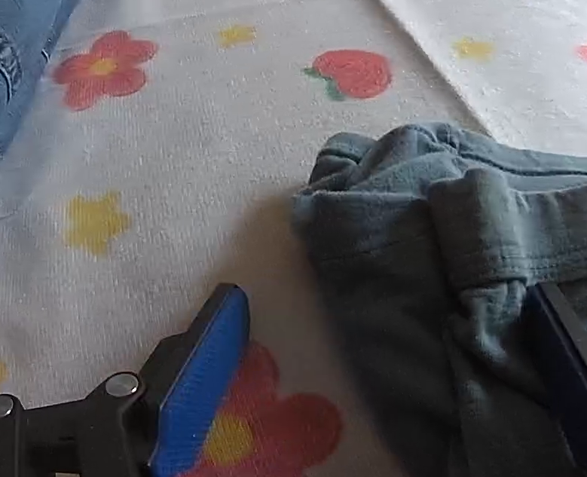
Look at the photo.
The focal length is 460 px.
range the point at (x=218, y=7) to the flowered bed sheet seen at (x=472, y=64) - 4.9 in.
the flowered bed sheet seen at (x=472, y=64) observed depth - 6.9 in.
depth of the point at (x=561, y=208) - 4.4 in.
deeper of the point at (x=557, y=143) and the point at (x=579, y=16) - The point at (x=579, y=16).
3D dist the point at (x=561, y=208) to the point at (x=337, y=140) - 2.7 in.
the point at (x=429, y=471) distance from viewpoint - 3.8 in.
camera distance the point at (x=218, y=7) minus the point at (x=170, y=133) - 1.8 in.
